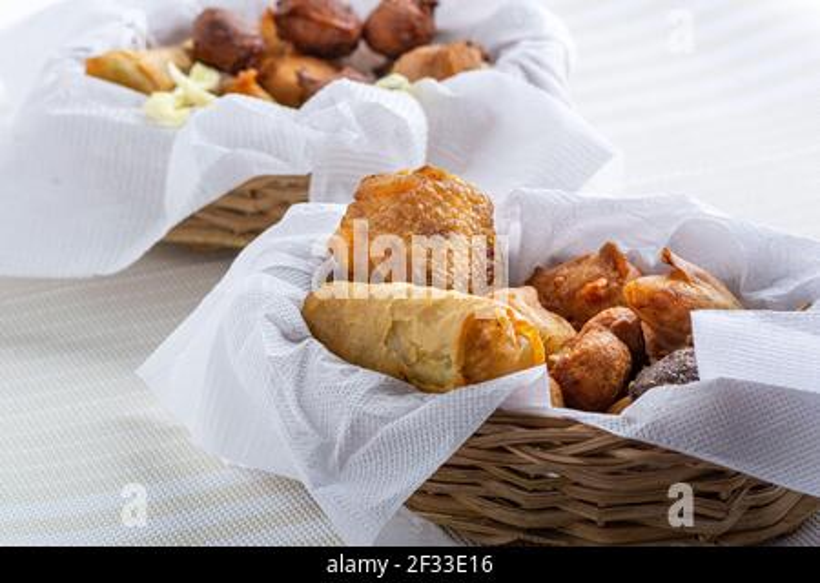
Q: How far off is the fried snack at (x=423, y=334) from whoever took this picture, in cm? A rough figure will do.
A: 97 cm from the camera.
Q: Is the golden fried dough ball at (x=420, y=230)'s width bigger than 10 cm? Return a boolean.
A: false
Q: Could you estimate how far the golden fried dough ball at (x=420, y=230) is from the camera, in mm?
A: Somewhere near 1032 mm.
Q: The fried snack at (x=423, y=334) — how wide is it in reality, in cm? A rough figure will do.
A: Around 4 cm across.
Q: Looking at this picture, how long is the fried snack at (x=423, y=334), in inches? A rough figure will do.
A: About 4 in, I think.
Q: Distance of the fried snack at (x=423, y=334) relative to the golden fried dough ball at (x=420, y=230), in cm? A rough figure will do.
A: 8 cm
